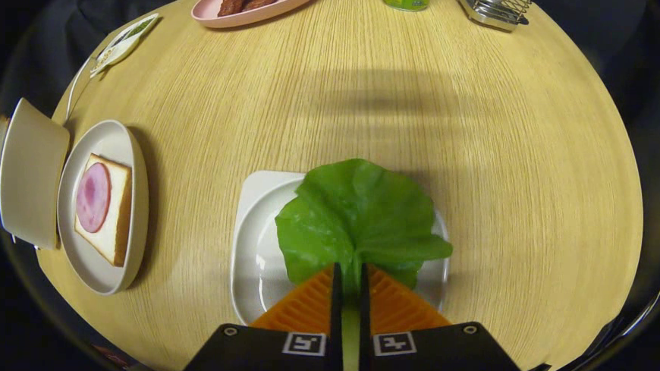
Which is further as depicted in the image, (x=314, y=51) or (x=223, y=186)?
(x=314, y=51)

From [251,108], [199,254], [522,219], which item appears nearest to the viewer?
[522,219]

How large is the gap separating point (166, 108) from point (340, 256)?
244 millimetres

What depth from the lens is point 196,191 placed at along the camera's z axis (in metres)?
0.186

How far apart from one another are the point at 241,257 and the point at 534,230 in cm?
22.2

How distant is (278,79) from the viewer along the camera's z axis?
8.09 inches

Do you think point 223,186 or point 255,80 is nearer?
point 223,186

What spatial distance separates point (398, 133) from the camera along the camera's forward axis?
178 mm

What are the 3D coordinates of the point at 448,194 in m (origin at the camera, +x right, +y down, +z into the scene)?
(0.083, 0.008, 0.161)

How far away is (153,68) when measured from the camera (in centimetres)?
24.3

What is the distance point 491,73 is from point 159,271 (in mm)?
382

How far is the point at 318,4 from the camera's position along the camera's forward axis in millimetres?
240

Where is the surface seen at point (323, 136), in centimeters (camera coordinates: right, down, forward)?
(-0.5, -4.3, 18.5)

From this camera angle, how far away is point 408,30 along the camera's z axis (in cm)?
20.9

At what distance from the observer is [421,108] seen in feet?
0.596

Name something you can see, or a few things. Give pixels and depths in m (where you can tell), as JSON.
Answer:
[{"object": "white tray", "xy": [254, 243], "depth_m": 0.167}, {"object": "lettuce leaf", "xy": [356, 220]}, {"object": "round table", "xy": [345, 99], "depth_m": 0.192}, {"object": "ham-topped bread", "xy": [103, 208]}]

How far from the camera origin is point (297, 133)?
18.8 centimetres

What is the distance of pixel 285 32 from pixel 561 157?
324 millimetres
